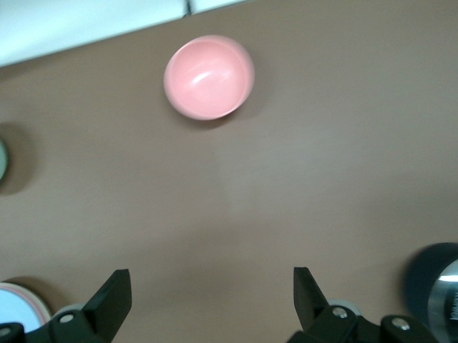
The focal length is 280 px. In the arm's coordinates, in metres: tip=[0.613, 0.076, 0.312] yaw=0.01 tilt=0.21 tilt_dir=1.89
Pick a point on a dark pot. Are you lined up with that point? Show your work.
Dark pot: at (436, 286)
Where the gripper would land: (235, 222)
Error right in the image ≈ 0.272 m
Error up in the image ≈ -0.079 m
Image right, in the arm's axes = (cos(yaw), sin(yaw)) = (cos(0.01), sin(0.01)) = (1.000, 0.010)
Image up, in the arm's axes = (-sin(yaw), cos(yaw)) = (-0.010, 1.000)
Move = error right * image right + error up * image up = 0.272 * (1.000, 0.010) + (-0.079) * (-0.010, 1.000) = (0.273, -0.076) m
New position = tip + move = (0.613, 0.076) + (0.273, -0.076) = (0.886, 0.000) m
Length of the move = sqrt(0.273^2 + (-0.076)^2) = 0.283 m
Lined up (within 0.02 m)? 0.283 >= 0.02, so no
